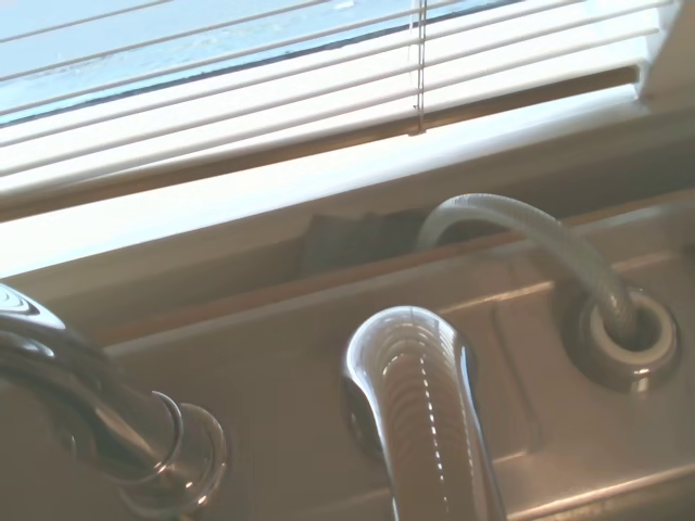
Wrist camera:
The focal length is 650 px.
Q1. Tell me how far it is between the spot at pixel (645, 455) and the spot at pixel (555, 466).
(a) 16.9 cm (b) 1.7 cm (c) 3.7 cm (d) 7.9 cm
A1. (c) 3.7 cm

Q2. How far from the spot at pixel (558, 183) is the spot at pixel (231, 145)?
(a) 23.8 cm (b) 38.9 cm
A2. (a) 23.8 cm

Q3. How far from the camera would you say the spot at pixel (558, 183) is?
(a) 47.7 cm (b) 24.8 cm
A3. (a) 47.7 cm

Q4. Distance between the spot at pixel (634, 446) and the spot at pixel (475, 188) please
(a) 23.0 cm (b) 11.4 cm (c) 93.4 cm (d) 46.4 cm
A4. (a) 23.0 cm

